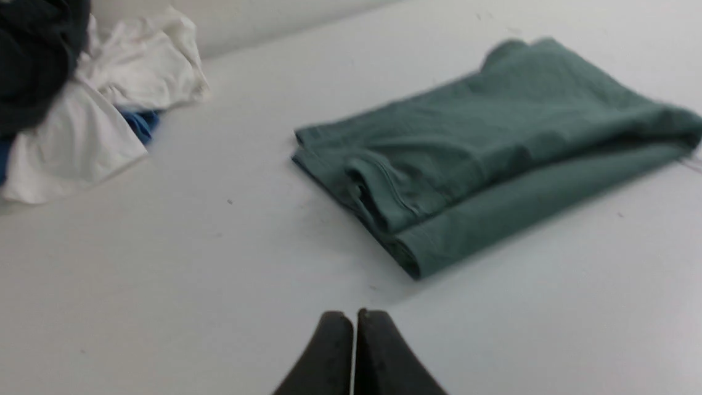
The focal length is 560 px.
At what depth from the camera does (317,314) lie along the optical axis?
1.344 feet

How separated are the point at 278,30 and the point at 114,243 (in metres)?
0.457

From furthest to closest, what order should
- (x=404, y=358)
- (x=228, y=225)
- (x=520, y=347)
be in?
(x=228, y=225) → (x=520, y=347) → (x=404, y=358)

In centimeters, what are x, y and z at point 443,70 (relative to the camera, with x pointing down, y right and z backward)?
(-15.9, 11.5, -70.1)

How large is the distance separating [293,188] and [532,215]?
21.7 centimetres

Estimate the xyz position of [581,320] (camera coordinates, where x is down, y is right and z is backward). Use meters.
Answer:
(0.086, 0.161, -0.392)

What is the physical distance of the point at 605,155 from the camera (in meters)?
0.506

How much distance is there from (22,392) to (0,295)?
0.108 meters

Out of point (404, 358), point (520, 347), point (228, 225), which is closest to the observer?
point (404, 358)

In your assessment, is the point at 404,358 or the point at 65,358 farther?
the point at 65,358

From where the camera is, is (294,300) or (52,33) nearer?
(294,300)

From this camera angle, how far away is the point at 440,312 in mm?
405

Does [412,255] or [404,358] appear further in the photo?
[412,255]

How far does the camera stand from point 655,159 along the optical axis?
510 mm

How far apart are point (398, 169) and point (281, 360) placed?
0.199 m

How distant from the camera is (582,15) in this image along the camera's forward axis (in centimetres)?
80.8

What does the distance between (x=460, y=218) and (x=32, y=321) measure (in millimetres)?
343

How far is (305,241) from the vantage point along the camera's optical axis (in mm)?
472

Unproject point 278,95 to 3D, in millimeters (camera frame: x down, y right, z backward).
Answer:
(-124, -88, -684)

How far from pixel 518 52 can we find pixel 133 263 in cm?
46.7

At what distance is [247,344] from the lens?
1.291 ft

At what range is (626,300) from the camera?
1.328 ft

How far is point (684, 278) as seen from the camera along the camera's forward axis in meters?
0.419
